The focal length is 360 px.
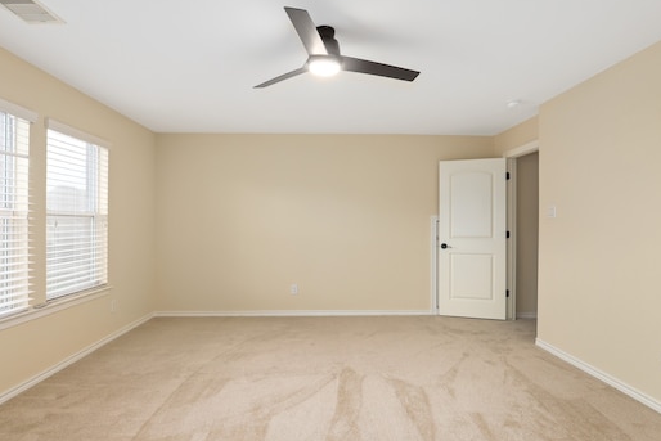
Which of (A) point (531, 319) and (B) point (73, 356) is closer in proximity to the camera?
(B) point (73, 356)

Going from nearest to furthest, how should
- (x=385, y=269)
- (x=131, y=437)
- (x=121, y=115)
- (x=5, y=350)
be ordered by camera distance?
(x=131, y=437), (x=5, y=350), (x=121, y=115), (x=385, y=269)

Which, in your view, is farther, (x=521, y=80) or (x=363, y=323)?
(x=363, y=323)

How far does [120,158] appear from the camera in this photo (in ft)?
12.7

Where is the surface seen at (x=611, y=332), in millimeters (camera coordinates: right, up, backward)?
(2072, -827, -2705)

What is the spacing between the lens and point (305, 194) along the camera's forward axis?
4.70 meters

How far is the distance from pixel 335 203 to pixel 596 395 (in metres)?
3.16

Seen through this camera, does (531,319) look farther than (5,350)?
Yes

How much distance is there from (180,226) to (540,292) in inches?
163

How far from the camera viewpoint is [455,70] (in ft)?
9.10

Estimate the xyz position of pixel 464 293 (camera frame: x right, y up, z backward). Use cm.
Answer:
(168, -92, -458)

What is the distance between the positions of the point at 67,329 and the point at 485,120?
4.55 m

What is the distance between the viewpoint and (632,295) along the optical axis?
2.53 m

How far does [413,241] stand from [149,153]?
11.5ft

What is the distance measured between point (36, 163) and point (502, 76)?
3.61 meters

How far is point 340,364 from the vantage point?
3.06 m

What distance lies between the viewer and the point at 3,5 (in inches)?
75.9

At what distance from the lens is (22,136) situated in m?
2.60

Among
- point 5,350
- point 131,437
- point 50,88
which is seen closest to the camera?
point 131,437

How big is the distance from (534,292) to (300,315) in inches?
118

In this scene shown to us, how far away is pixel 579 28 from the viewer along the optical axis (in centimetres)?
218

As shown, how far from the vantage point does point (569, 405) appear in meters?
2.38

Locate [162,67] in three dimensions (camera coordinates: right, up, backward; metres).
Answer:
(-1.25, 1.14, -2.72)
